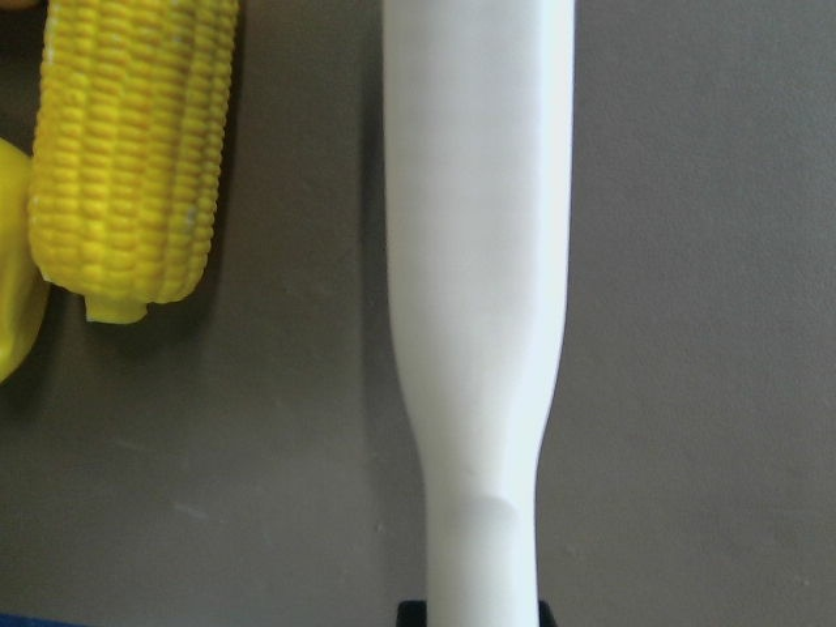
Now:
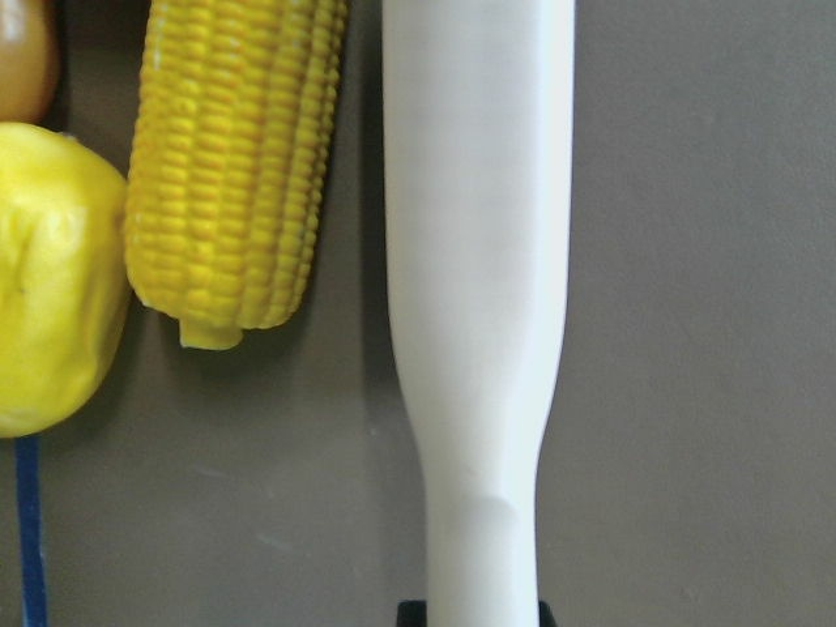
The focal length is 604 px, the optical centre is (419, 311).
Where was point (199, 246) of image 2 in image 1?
[91, 224]
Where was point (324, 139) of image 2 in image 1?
[213, 126]
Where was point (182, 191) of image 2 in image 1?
[74, 174]
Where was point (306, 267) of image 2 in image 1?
[200, 245]
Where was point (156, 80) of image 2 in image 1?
[50, 73]
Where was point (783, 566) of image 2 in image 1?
[658, 524]
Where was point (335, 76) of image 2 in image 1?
[222, 69]
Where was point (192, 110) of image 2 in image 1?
[81, 100]
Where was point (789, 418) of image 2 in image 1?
[657, 384]
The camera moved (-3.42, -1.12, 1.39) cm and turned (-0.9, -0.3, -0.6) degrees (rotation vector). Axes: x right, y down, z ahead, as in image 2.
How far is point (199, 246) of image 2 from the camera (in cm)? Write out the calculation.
Match in image 1: (91, 224)
Lens distortion: small
Corrected for the turn = (91, 224) rotated by (0.9, 0.3, 0.6) degrees = (95, 211)
Parallax in x = 95 − 199 = -104 px
Pixels from centre = 95 − 419 = -324 px
Depth = (focal length × move right − pixels from centre × move ahead) / parallax = (604 × (-3.42) − (-324) × 1.39) / (-104) = (-2065.68 − (-450.36)) / (-104) = -1615.32 / (-104) = 15.5 cm
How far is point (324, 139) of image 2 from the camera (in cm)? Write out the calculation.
Match in image 1: (213, 126)
Lens distortion: small
Corrected for the turn = (213, 126) rotated by (0.9, 0.3, 0.6) degrees = (218, 114)
Parallax in x = 218 − 324 = -106 px
Pixels from centre = 218 − 419 = -201 px
Depth = (focal length × move right − pixels from centre × move ahead) / parallax = (604 × (-3.42) − (-201) × 1.39) / (-106) = (-2065.68 − (-279.39)) / (-106) = -1786.29 / (-106) = 16.9 cm
